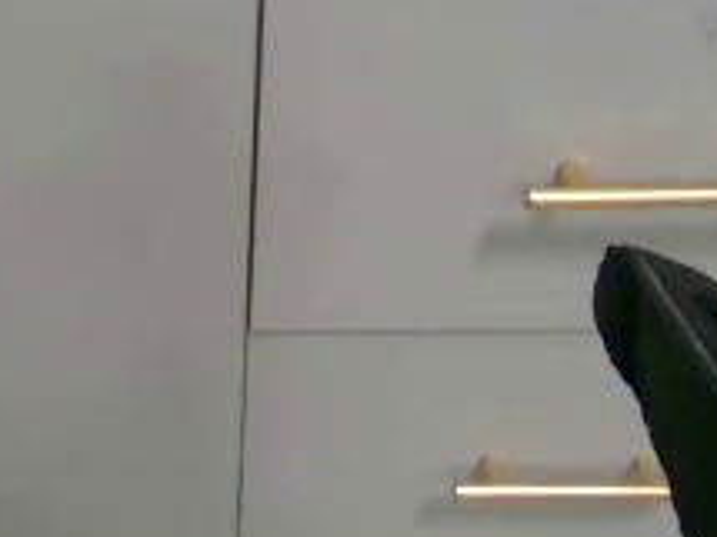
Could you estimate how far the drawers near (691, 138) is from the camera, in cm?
58.3
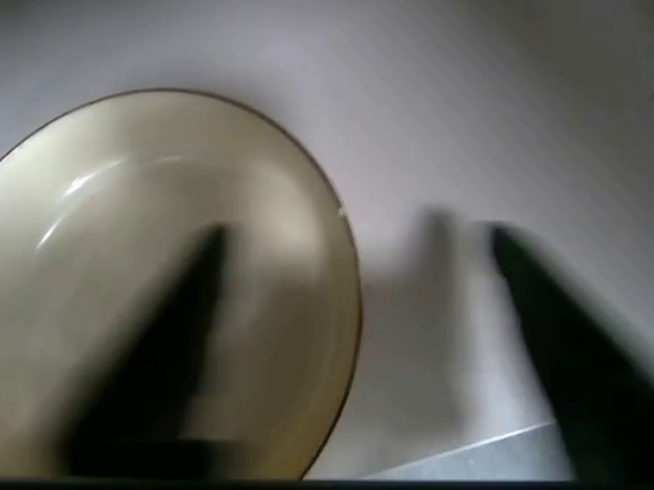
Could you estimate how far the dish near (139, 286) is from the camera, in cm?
15.7
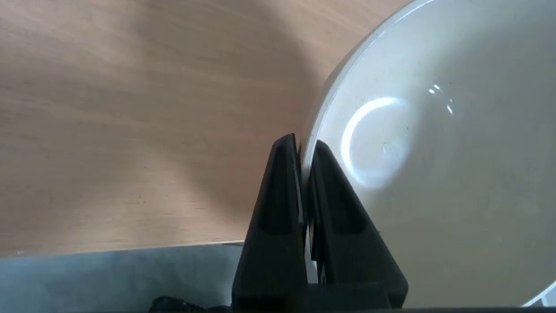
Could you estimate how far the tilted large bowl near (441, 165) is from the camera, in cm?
16.4
